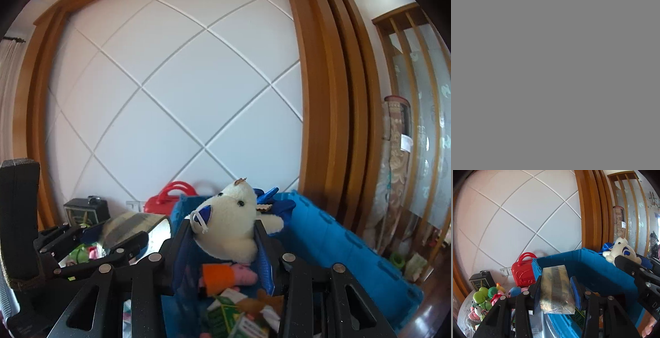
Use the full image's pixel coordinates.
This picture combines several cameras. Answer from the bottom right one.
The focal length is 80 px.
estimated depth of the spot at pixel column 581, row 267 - 63.6 centimeters
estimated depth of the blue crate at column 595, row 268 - 50.1 centimeters
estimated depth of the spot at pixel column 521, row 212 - 53.6 centimeters
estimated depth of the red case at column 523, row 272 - 53.8 centimeters
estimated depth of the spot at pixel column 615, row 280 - 35.4 centimeters
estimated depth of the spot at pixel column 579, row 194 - 57.0 centimeters
